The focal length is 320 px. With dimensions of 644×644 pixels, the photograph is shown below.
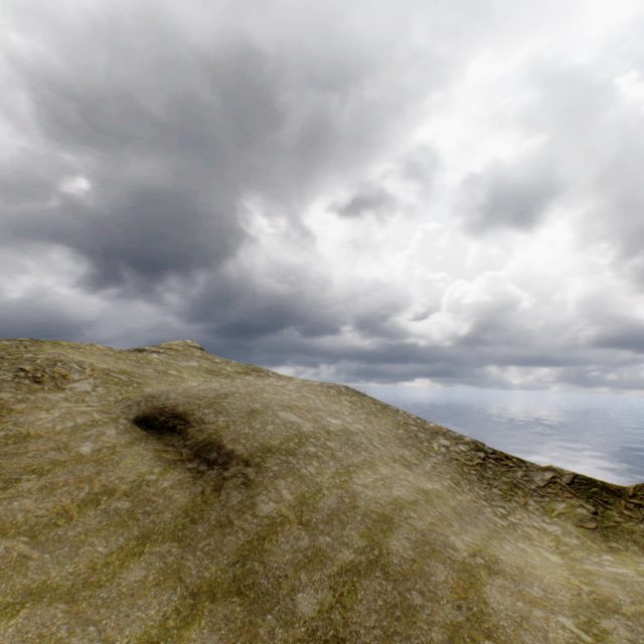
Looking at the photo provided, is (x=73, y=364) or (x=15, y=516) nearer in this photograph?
(x=15, y=516)

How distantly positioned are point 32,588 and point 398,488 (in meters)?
13.3

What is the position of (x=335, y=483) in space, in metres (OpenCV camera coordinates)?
(0.62, 7.34, 14.62)

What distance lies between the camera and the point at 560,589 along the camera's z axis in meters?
10.5

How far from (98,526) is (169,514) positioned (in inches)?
86.1

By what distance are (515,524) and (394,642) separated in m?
18.0

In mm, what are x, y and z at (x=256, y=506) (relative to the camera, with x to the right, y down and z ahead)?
(-2527, 7078, 12344)

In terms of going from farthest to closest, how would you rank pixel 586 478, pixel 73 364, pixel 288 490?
pixel 586 478 → pixel 73 364 → pixel 288 490

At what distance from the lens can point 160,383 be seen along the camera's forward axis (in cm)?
2661

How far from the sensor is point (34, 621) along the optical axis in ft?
25.1

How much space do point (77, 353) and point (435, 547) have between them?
30728 millimetres

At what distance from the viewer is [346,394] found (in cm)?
3625

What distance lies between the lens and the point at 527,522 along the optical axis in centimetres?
2217

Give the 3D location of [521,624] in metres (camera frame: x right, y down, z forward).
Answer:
(5.45, 8.25, 8.78)

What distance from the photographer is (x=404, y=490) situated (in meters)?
15.5

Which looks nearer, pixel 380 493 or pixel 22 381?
pixel 380 493

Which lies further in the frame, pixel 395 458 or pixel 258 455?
pixel 395 458

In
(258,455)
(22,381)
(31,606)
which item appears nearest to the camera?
(31,606)

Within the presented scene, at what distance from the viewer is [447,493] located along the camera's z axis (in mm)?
20359

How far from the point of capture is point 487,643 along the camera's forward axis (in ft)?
27.0

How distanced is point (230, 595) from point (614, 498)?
29996 mm

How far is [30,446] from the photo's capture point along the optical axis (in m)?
14.3

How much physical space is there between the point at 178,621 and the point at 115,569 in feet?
9.00
